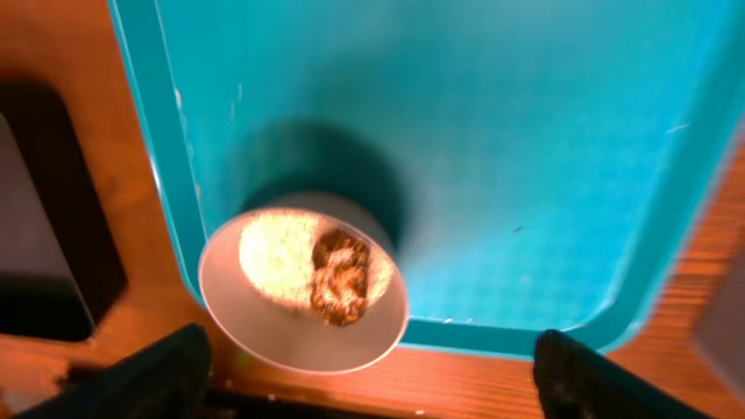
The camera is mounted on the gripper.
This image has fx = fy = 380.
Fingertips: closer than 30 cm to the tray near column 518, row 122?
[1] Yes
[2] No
1
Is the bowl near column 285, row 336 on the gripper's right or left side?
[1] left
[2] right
1
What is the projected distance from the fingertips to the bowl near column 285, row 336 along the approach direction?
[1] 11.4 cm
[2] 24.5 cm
1
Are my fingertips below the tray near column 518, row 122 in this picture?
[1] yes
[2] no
1
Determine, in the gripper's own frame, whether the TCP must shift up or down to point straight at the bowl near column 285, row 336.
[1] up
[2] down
2
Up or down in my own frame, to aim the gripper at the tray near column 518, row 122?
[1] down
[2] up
2
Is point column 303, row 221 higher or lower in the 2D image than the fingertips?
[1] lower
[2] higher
2
